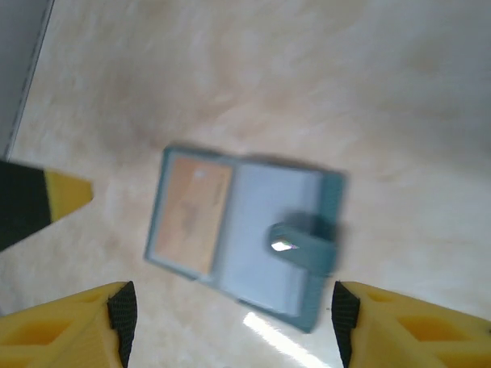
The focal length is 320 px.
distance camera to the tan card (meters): 0.257
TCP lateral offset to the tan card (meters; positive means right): -0.030
